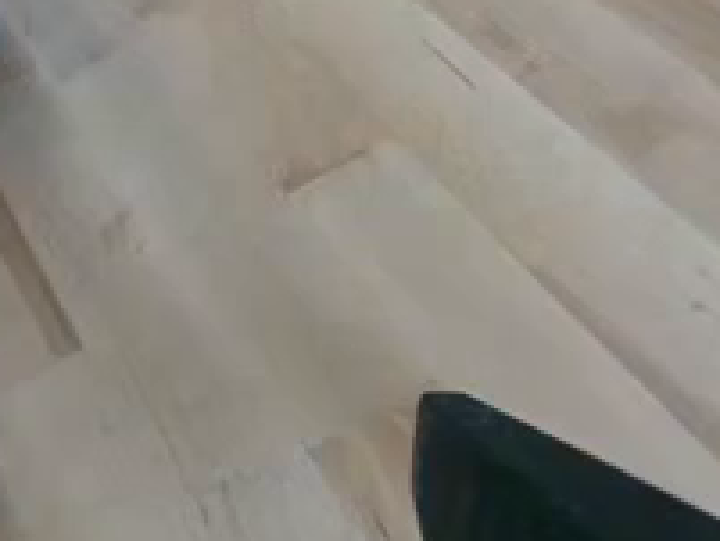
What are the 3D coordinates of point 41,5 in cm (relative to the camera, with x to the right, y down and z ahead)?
(-14.6, -12.2, 51.4)

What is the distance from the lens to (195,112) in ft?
1.474

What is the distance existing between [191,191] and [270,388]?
95 millimetres

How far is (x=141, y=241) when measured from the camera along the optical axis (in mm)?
413

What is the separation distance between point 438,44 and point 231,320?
137 millimetres

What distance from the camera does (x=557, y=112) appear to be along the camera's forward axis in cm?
41.3

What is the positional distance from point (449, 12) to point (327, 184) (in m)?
0.092

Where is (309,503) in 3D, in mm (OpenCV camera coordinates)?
(-16, 66, 338)

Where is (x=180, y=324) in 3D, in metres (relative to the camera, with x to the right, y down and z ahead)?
(-0.061, 0.018, 0.386)

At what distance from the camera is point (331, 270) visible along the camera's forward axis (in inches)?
15.31

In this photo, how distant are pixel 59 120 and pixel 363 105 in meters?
0.127

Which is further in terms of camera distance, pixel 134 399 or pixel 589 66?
pixel 589 66

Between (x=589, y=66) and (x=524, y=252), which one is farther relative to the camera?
(x=589, y=66)

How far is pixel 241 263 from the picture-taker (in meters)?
0.397

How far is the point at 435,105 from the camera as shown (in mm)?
425

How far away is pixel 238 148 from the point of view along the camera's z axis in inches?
17.00

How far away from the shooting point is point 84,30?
49.6cm

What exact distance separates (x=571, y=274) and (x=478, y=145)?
6.3 centimetres

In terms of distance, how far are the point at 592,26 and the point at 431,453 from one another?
1.149ft

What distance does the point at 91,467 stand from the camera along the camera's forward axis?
0.358m
